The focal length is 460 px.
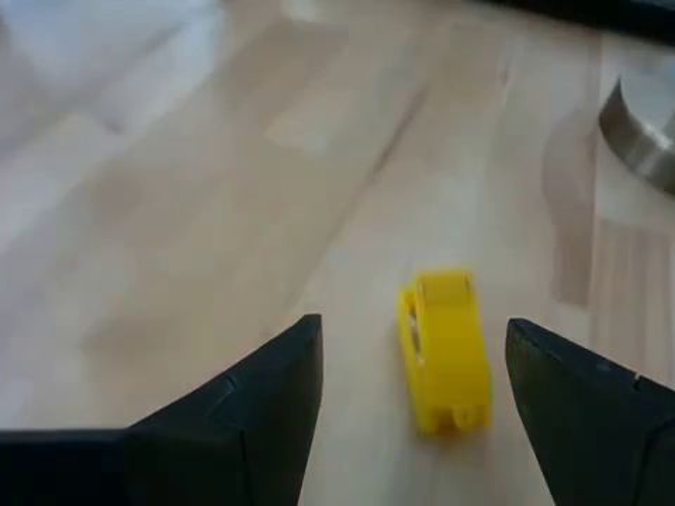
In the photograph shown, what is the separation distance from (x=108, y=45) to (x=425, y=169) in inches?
7.44

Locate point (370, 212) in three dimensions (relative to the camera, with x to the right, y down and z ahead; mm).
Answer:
(14, -16, 183)

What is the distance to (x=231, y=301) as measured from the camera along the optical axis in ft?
0.50

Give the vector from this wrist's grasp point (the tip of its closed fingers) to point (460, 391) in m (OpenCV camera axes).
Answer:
(0.014, 0.017, 0.011)

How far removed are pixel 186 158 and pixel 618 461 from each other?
18.7 cm

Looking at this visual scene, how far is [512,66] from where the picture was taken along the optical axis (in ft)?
0.88

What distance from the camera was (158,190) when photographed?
0.19 m

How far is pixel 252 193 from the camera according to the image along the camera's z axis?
0.616ft

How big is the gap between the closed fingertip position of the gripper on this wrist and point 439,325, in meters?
0.02

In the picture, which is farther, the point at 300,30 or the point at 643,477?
the point at 300,30

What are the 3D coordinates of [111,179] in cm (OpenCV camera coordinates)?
(-9.0, -3.0, 19.0)

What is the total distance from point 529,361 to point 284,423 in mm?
50

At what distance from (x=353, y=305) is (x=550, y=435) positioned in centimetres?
8.1

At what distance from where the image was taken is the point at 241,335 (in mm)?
146

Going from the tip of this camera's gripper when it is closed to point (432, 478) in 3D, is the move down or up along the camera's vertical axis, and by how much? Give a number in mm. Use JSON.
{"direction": "down", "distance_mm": 40}

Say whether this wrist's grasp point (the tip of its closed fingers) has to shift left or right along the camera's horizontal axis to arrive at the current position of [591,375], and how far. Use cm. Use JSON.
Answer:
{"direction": "right", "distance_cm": 2.2}

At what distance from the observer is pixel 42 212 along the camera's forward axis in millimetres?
177

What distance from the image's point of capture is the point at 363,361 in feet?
0.46

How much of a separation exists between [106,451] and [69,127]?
0.21 metres

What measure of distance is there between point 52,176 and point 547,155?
217mm

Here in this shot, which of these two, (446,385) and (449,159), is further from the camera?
(449,159)

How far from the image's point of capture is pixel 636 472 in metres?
0.06

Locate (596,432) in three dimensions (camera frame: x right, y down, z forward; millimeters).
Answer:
(40, 28, 67)

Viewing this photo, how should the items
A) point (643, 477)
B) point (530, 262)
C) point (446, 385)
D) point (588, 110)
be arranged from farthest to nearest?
1. point (588, 110)
2. point (530, 262)
3. point (446, 385)
4. point (643, 477)

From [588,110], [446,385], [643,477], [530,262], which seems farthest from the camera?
[588,110]

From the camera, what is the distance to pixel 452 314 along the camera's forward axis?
0.13 m

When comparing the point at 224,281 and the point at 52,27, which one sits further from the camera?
the point at 52,27
